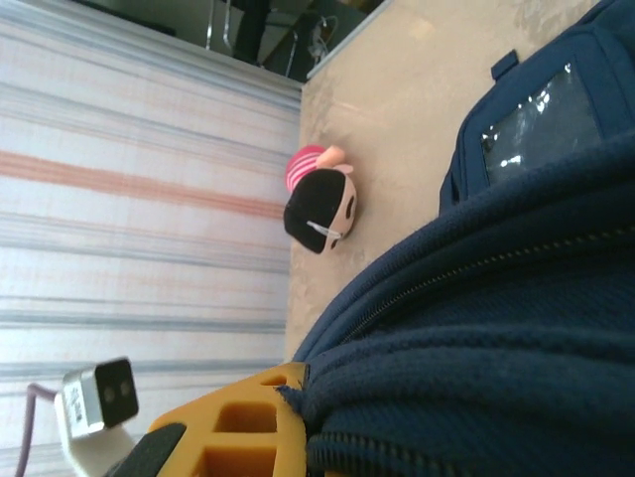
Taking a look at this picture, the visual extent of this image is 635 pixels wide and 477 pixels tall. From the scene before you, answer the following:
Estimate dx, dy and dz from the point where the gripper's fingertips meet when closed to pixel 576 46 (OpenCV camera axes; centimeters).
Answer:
(16.6, -15.4, 15.3)

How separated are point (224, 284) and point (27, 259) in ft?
0.99

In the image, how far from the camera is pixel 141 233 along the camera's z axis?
0.66 meters

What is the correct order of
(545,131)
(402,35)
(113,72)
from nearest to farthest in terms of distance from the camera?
(545,131), (402,35), (113,72)

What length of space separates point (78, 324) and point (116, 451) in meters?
0.42

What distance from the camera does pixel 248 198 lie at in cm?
75.3

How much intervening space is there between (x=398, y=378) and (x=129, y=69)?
0.75 meters

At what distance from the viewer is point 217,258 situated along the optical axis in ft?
2.34

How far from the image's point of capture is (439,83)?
43.5 cm

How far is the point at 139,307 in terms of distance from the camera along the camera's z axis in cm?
64.4

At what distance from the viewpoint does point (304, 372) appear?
8.2cm

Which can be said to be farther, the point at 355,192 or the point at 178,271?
the point at 178,271

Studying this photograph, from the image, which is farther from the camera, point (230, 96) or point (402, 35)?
point (230, 96)

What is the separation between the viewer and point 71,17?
61.0 centimetres

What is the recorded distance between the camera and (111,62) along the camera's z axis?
0.65 m

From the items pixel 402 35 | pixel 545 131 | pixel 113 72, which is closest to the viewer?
pixel 545 131

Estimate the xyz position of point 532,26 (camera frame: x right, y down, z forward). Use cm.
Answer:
(19.2, -18.5, 34.2)

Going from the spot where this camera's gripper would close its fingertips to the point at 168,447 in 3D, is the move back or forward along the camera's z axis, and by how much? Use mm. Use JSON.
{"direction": "back", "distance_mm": 37}

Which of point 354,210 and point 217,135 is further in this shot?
point 217,135

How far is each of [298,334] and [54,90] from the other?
1.789ft

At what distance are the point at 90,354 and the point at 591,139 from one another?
26.78 inches

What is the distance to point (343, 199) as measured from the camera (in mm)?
498

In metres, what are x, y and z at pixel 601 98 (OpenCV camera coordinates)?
(0.166, -0.079, 0.224)

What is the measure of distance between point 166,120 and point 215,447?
714 millimetres

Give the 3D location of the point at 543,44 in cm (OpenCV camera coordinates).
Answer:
(19.5, -16.4, 33.1)

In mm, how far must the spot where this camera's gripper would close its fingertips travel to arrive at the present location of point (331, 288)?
486

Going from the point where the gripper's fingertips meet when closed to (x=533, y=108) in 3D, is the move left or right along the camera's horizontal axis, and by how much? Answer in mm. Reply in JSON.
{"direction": "right", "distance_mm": 151}
